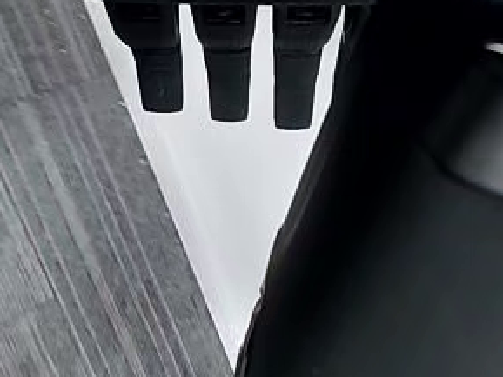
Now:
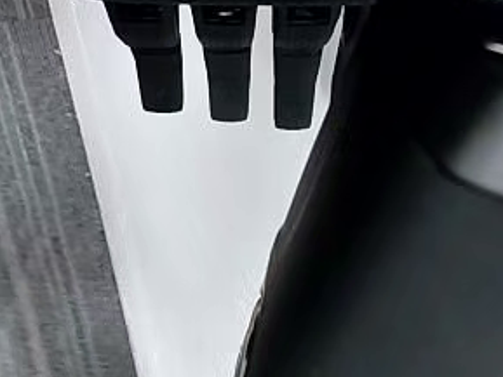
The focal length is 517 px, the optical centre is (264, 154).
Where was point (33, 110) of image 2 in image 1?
[110, 162]
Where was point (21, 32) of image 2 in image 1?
[88, 92]
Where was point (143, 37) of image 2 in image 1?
on the gripper
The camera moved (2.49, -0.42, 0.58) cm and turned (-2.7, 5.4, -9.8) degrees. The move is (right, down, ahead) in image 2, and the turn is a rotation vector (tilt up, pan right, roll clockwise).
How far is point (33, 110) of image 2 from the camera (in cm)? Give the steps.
Same point in image 1: (110, 162)
Lens distortion: small
Without the rotation = (110, 162) rotated by (2.7, -5.4, 9.8) degrees = (58, 106)
Disparity in x = 58 - 33 = 25 px
Pixels from centre = 58 - 264 = -206 px
Depth = (focal length * move right - pixels from centre * move ahead) / disparity = (517 * 2.49 - (-206) * 0.58) / 25 = (1287.33 - (-119.48)) / 25 = 1406.81 / 25 = 56.3 cm
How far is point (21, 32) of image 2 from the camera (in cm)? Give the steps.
Same point in image 1: (88, 92)
Lens distortion: small
Without the rotation = (88, 92) rotated by (2.7, -5.4, 9.8) degrees = (46, 30)
Disparity in x = 46 - 21 = 25 px
Pixels from centre = 46 - 264 = -218 px
Depth = (focal length * move right - pixels from centre * move ahead) / disparity = (517 * 2.49 - (-218) * 0.58) / 25 = (1287.33 - (-126.44)) / 25 = 1413.77 / 25 = 56.6 cm
